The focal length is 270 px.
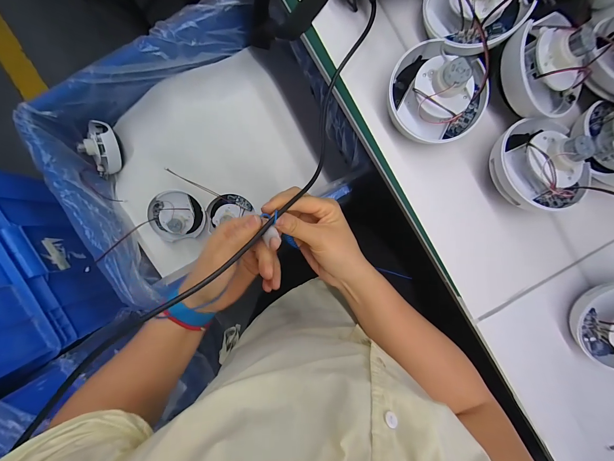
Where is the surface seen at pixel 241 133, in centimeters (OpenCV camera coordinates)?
(-14.2, -20.9, 57.6)

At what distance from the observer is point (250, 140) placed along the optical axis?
58.3 cm

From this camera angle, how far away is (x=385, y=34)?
324 millimetres

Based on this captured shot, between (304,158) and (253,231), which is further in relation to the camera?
(304,158)

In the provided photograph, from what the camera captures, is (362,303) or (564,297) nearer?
(362,303)

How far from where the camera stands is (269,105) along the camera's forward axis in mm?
564

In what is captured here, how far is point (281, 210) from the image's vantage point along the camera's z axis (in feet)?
0.862

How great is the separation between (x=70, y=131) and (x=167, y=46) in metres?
0.263

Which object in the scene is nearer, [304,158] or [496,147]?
[496,147]

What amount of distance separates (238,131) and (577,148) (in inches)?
21.03

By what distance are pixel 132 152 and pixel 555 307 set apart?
775 millimetres

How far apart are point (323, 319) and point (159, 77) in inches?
21.73

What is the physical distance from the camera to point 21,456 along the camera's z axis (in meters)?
0.173

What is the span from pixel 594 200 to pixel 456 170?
0.165 metres

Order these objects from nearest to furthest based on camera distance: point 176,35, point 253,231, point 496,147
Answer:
point 253,231 < point 496,147 < point 176,35

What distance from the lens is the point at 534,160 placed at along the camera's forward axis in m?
0.288

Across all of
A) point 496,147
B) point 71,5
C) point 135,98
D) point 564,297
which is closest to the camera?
point 496,147

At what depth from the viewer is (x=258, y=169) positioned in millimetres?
602

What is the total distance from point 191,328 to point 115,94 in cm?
50.7

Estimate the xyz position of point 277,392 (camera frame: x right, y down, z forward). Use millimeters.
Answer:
(-23, 128, 211)

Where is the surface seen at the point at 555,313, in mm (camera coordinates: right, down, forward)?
(329, 110, 353)

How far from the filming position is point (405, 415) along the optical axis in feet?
0.693

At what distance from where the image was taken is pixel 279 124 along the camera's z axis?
0.576 metres
